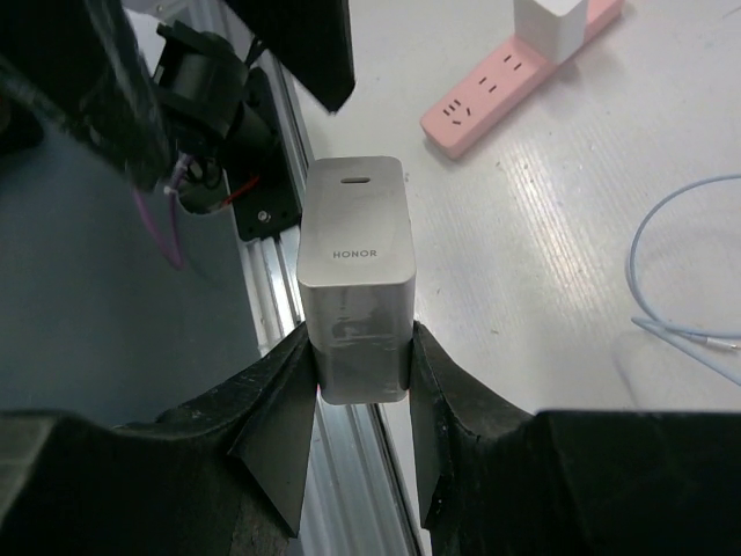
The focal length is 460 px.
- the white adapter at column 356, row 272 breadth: 26 mm
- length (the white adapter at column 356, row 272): 75 mm
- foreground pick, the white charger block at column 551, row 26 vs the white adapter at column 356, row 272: the white adapter
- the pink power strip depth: 389 mm
